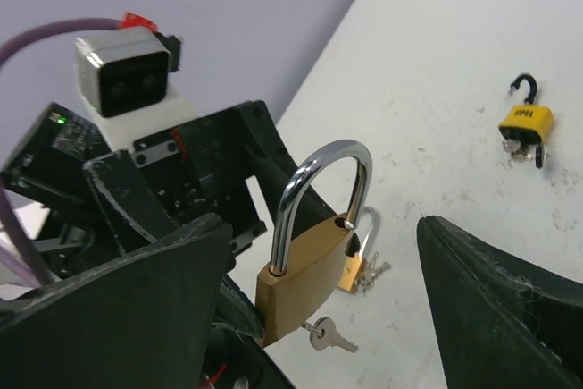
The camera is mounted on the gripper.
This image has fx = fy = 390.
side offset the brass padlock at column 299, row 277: 1.1 centimeters left.
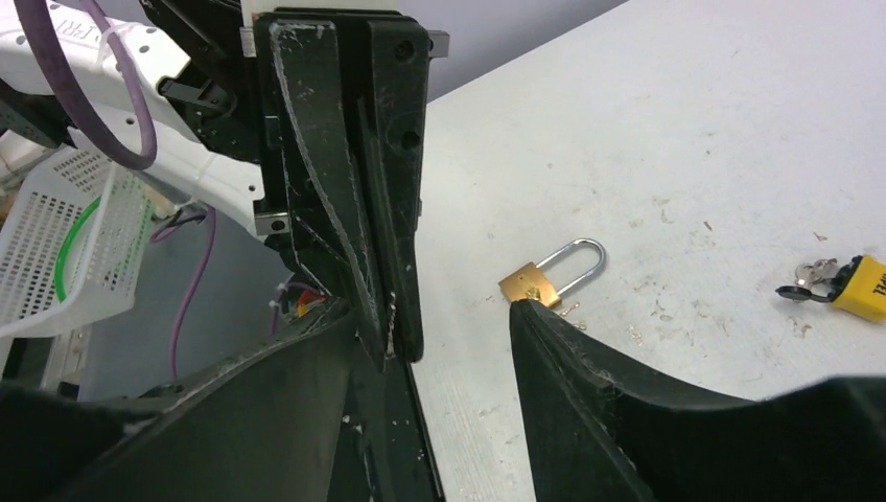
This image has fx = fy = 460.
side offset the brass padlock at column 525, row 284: 9.5 centimeters right.
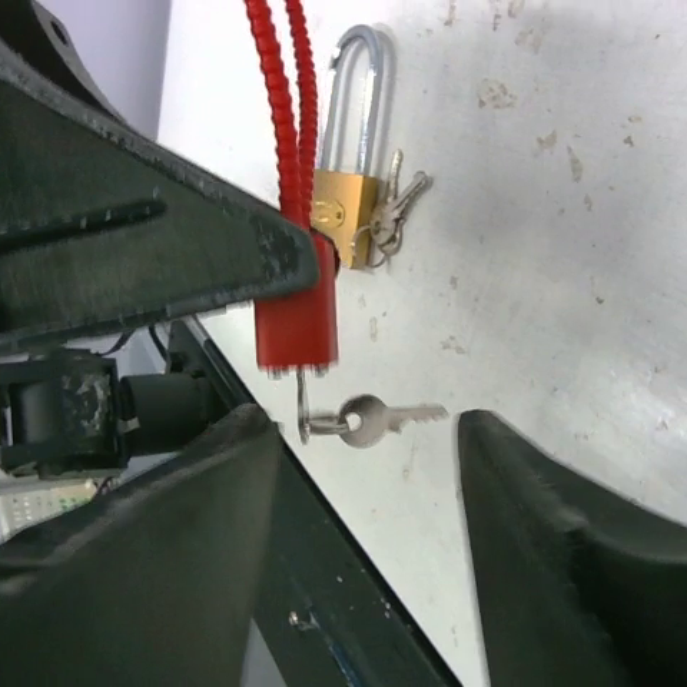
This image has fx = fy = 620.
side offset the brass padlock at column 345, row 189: 1.2 centimeters left.
